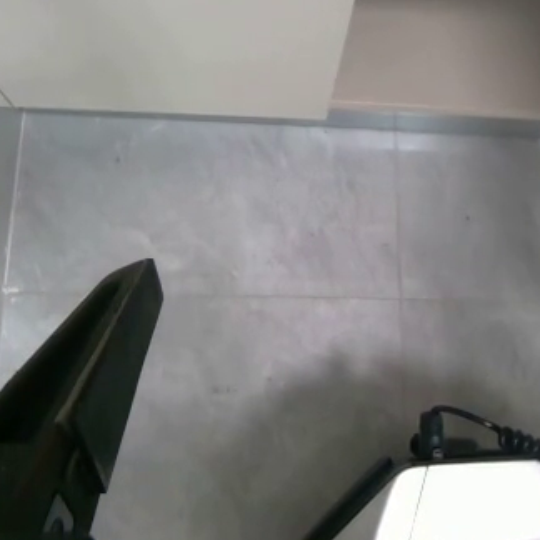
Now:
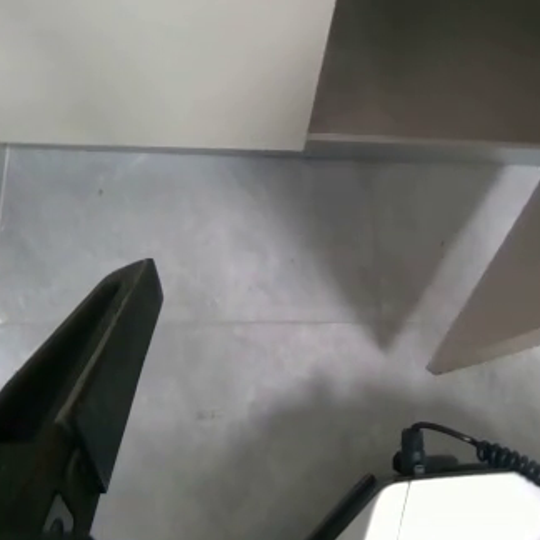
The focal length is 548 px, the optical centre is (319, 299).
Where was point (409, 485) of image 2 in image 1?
[426, 471]
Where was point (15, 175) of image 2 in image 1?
[32, 141]
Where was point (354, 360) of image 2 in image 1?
[373, 337]
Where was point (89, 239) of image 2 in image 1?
[105, 207]
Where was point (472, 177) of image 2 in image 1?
[501, 149]
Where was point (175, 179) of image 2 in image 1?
[194, 147]
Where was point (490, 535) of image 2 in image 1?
[508, 522]
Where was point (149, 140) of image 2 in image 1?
[166, 106]
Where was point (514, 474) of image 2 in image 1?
[536, 462]
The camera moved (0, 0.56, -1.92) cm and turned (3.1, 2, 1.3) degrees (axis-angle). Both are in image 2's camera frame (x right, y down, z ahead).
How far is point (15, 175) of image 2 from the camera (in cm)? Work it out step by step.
Match in image 1: (32, 141)
Lens distortion: small
Without the rotation = (32, 141) rotated by (-3.1, -2, -1.3) degrees = (8, 177)
Shift in x = 8 - 15 = -7 px, too small to triangulate
Estimated depth ≈ 79.3 cm
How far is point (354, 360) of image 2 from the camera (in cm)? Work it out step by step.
Match in image 1: (373, 337)
Lens distortion: small
Without the rotation = (373, 337) rotated by (-3.1, -2, -1.3) degrees = (355, 366)
Shift in y = 366 - 360 = 6 px, too small to triangulate
Estimated depth ≈ 80.8 cm
